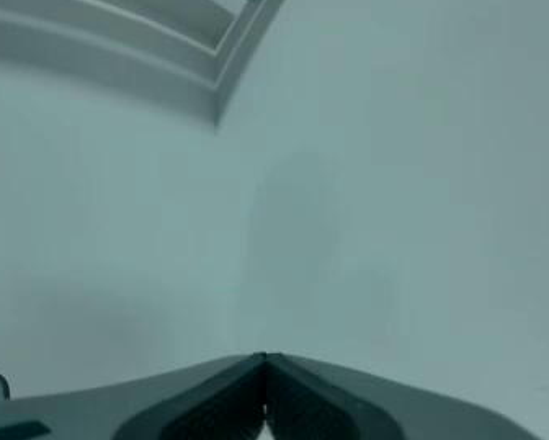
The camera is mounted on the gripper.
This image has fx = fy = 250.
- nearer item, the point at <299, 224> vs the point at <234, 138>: the point at <299, 224>
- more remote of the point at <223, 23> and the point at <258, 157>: the point at <223, 23>
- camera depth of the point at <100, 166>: 46 cm
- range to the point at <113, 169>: 48 cm
